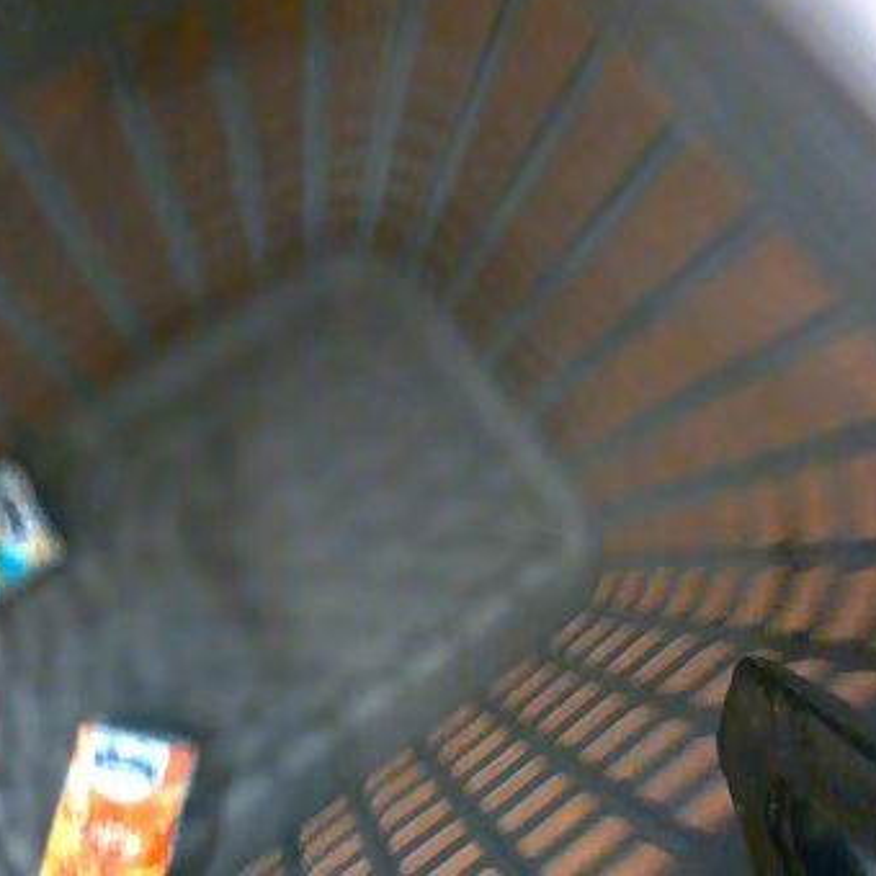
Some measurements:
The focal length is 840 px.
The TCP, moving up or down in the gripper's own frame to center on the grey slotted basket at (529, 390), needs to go 9.6 centimeters down.
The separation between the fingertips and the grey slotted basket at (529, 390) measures 33.1 centimeters.
